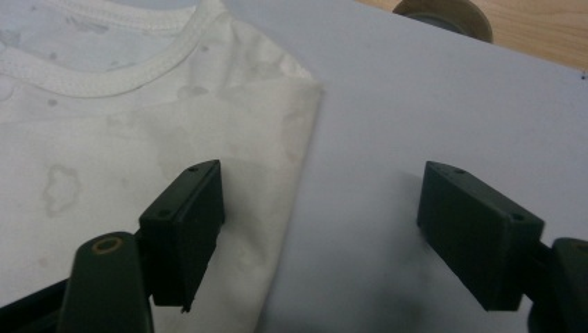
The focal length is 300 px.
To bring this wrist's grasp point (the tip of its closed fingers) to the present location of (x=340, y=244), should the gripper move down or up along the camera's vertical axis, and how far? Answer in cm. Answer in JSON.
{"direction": "down", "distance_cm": 2.0}

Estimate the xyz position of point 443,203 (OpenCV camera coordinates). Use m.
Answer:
(0.039, 0.010, 0.078)

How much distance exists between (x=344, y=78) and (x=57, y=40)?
0.119 metres

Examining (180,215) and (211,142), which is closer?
(180,215)

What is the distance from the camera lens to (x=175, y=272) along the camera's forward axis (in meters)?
0.062

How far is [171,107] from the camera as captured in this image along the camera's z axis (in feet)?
0.368

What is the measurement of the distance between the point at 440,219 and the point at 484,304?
22 mm

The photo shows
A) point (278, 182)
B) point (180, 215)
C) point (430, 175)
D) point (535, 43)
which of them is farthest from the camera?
point (535, 43)

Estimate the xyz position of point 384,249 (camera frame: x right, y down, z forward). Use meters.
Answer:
(0.031, 0.028, 0.101)

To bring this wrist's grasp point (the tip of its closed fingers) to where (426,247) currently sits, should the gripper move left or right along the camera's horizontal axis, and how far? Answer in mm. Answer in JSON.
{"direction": "right", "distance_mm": 36}

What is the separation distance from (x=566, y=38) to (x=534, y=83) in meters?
0.052

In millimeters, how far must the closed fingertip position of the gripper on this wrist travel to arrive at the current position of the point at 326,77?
42

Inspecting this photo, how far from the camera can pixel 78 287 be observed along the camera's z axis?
0.158ft

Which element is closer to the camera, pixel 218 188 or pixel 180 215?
pixel 180 215

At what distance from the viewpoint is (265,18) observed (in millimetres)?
124

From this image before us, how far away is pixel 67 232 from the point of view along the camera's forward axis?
0.333ft

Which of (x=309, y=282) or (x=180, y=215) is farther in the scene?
(x=309, y=282)

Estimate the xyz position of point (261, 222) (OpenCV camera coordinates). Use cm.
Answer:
(-1.1, 1.9, 10.2)

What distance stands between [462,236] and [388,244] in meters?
0.032

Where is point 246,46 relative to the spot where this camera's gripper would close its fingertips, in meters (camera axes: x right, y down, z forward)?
(-0.027, -0.052, 0.001)

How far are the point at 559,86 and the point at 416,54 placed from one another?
55mm

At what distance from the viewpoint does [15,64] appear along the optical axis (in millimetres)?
118

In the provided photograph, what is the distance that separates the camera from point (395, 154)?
4.29 inches

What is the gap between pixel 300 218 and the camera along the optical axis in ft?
0.341

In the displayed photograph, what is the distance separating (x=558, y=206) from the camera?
0.103 m

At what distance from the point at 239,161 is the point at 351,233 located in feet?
0.150

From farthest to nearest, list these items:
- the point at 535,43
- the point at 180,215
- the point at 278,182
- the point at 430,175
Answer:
1. the point at 535,43
2. the point at 278,182
3. the point at 430,175
4. the point at 180,215
